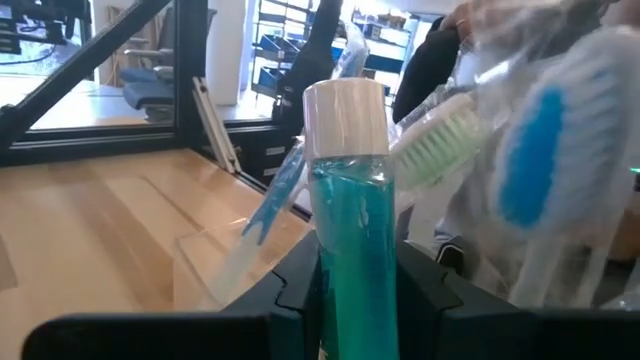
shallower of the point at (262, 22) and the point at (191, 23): the point at (191, 23)
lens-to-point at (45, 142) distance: 0.372 metres
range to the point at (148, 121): 0.508 metres
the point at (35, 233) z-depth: 0.260 metres
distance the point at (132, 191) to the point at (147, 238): 0.096 metres
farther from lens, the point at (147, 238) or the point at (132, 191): the point at (132, 191)
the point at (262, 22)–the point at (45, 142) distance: 4.099 metres
